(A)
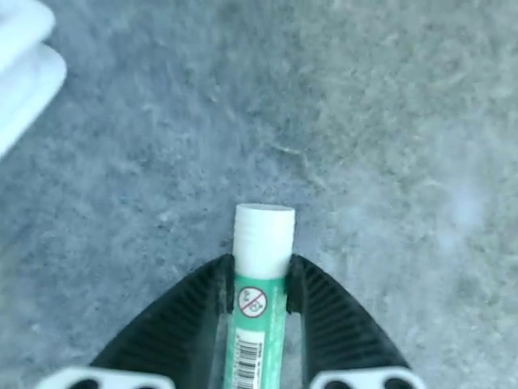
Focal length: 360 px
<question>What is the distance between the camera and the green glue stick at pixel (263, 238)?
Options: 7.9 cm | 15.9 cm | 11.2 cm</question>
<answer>11.2 cm</answer>
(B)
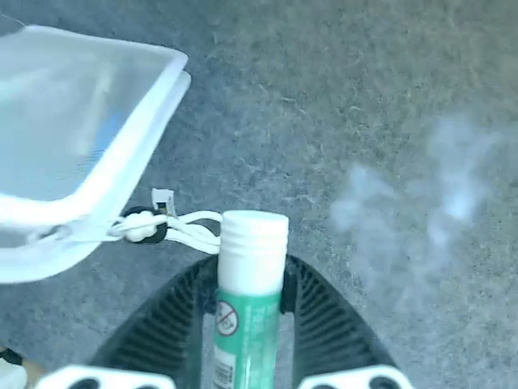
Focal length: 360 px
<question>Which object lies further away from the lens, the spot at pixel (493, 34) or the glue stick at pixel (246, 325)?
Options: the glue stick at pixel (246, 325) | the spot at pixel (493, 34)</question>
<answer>the spot at pixel (493, 34)</answer>
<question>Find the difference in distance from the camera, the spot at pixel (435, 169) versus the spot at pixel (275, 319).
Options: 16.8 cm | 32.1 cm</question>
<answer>16.8 cm</answer>
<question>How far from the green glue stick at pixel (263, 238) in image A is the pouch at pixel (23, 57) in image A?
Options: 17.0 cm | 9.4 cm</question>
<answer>9.4 cm</answer>
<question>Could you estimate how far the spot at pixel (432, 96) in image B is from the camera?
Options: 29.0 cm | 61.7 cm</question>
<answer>29.0 cm</answer>
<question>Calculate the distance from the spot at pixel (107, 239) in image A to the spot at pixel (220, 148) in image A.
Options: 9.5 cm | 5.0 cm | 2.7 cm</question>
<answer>5.0 cm</answer>
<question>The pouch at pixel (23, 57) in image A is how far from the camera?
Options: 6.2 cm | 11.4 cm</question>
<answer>11.4 cm</answer>
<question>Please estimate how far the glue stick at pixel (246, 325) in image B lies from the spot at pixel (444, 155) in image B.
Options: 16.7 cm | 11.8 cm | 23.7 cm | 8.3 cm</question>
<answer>23.7 cm</answer>
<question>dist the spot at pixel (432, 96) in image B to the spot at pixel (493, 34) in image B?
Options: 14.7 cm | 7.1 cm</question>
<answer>7.1 cm</answer>
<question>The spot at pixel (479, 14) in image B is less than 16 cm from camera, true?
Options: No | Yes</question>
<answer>No</answer>
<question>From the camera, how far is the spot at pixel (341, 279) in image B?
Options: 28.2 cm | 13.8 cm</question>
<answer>28.2 cm</answer>
